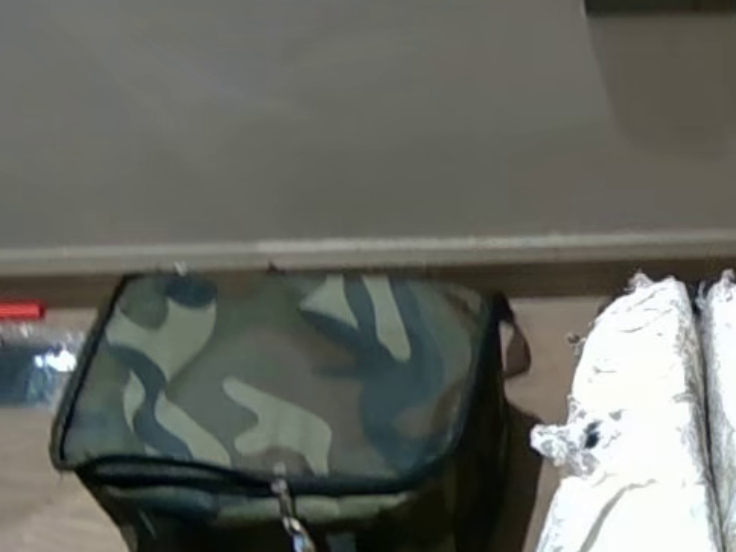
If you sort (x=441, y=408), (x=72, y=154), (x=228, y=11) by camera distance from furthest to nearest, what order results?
(x=72, y=154)
(x=228, y=11)
(x=441, y=408)

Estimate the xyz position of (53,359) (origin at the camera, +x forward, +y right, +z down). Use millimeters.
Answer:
(1098, -308, 89)

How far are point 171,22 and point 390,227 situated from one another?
10.40 inches

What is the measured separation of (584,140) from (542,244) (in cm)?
13.0

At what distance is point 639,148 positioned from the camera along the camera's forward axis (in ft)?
2.867

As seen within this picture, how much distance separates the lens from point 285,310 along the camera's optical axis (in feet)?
2.712

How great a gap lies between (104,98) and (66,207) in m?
0.152

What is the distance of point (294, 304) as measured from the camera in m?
0.829

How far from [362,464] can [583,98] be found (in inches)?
14.55

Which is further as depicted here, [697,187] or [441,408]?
[697,187]

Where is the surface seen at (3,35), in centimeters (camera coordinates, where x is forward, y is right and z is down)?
(92.2, -28.6, -19.3)

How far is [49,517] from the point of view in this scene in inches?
37.85

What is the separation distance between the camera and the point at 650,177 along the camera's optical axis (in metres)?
0.894

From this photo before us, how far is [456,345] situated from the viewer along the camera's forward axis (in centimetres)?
77.3

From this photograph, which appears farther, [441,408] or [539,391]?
[539,391]

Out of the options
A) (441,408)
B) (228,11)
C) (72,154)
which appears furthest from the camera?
(72,154)

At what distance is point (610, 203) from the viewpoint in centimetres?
92.7

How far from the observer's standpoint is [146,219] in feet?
3.450

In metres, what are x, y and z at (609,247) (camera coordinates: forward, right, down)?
(0.955, 0.237, -0.030)

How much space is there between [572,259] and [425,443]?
332mm

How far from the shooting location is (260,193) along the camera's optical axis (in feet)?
3.280

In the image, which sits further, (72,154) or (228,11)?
(72,154)

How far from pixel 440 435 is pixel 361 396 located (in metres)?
0.072
